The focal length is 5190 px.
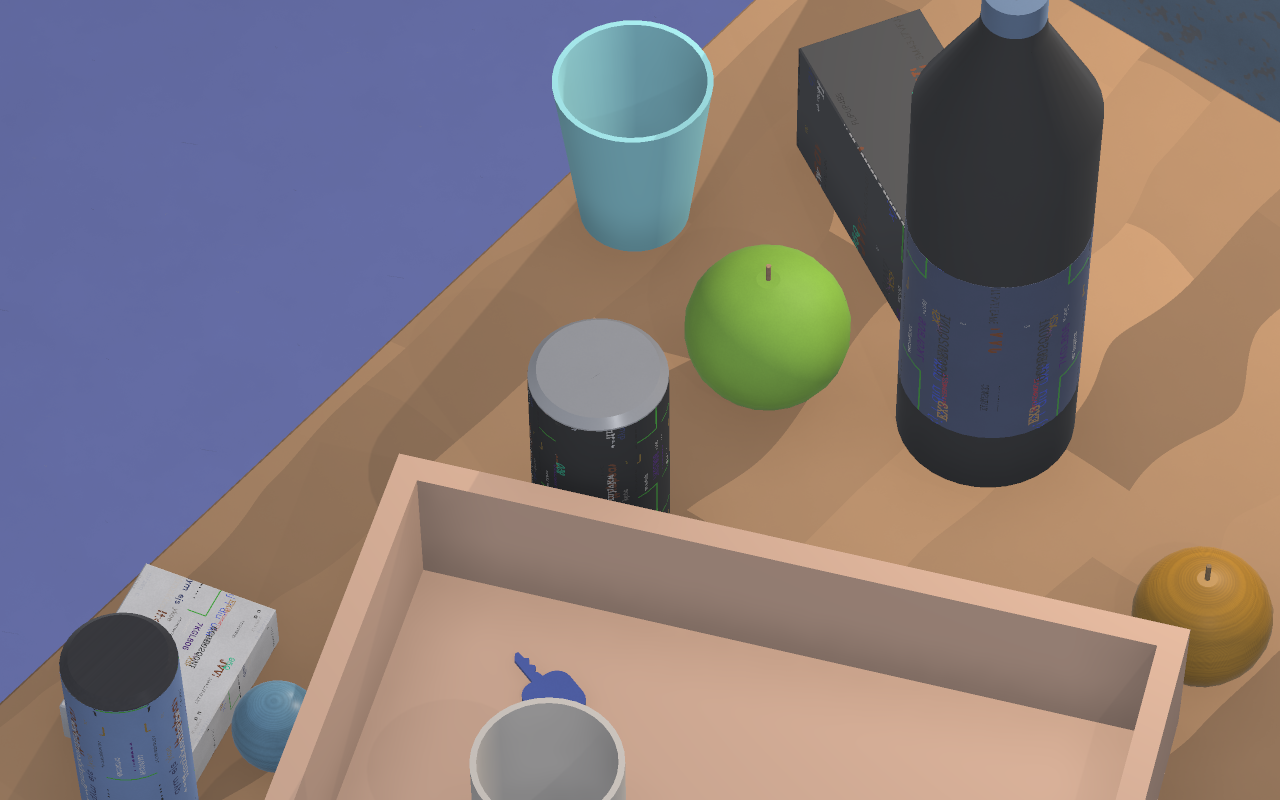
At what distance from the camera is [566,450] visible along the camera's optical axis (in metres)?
2.413

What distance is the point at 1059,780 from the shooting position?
2.413m

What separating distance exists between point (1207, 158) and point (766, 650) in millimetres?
383

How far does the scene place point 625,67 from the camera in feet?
8.508

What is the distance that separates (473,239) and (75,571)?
0.407m

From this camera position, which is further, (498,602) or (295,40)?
(295,40)

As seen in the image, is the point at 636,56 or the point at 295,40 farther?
the point at 295,40

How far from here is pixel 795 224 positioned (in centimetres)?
262.2

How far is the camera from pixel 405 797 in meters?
2.410

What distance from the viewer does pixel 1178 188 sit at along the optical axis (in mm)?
2634

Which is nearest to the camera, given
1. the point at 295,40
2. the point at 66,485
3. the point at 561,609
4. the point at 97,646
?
the point at 97,646

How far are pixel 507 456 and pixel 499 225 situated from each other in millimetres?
1317

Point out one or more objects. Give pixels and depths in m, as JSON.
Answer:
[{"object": "bottle", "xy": [997, 248], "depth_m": 2.375}, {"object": "can", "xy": [601, 413], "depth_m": 2.396}]

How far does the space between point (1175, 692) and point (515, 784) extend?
0.999ft

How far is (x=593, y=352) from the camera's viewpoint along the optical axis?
7.933 feet

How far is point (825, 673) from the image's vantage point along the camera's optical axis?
2.451m

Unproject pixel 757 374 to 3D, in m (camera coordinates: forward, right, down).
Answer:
(2.501, 0.057, -0.012)

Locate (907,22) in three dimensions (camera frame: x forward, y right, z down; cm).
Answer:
(260.3, 13.4, -18.9)
